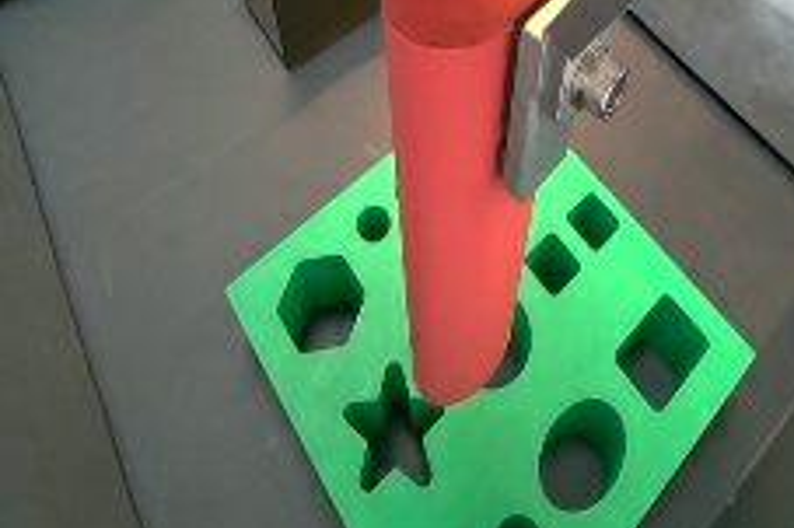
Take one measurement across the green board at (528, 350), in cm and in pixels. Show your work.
Actual span ≈ 22.7 cm
Opposite edges: (338, 509), (655, 245)
Apparent span = √((655 − 338)² + (509 − 245)²) = 413 px
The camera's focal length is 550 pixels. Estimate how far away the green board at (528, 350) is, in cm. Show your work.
Distance from the camera = focal length × actual span ÷ apparent span = 550 × 22.7 ÷ 413 = 30.2 cm
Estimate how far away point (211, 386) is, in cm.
36.3
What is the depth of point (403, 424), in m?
0.351
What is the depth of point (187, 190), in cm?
43.0
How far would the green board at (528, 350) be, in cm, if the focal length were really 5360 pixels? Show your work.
Distance from the camera = focal length × actual span ÷ apparent span = 5360 × 22.7 ÷ 413 = 294.6 cm
